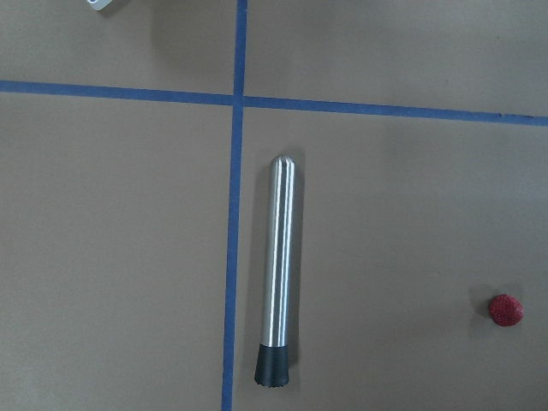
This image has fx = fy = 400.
The z-distance from the camera to pixel (111, 306) is 14 inches.
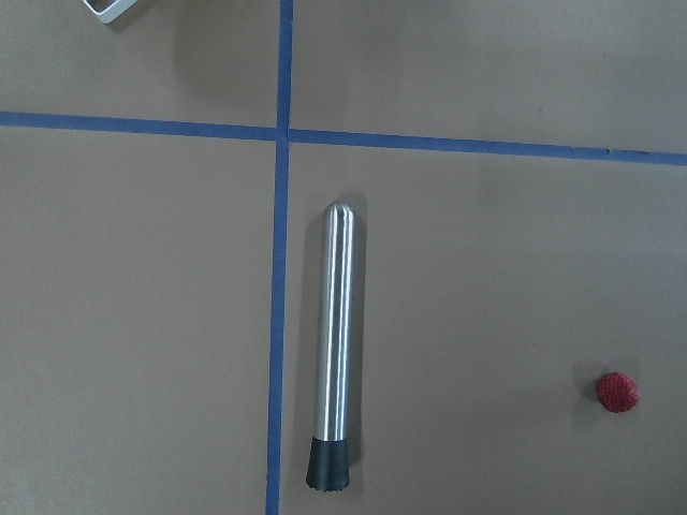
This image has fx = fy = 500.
The z-distance from the camera to pixel (437, 481) is 16 inches.
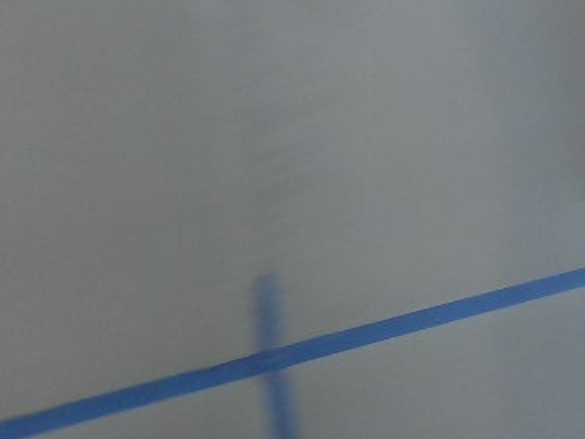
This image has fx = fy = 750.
The z-distance from the camera to pixel (474, 52) is 14 inches.
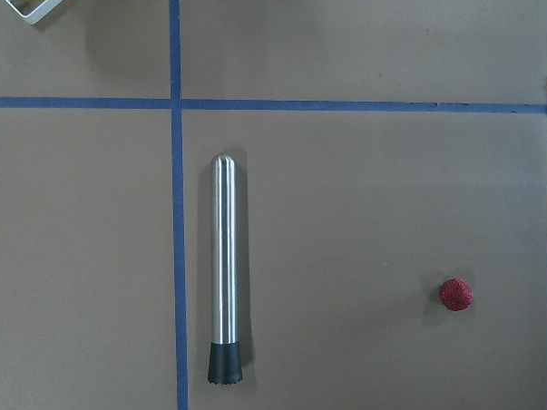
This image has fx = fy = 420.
The z-distance from the camera to pixel (226, 157) is 16 inches.
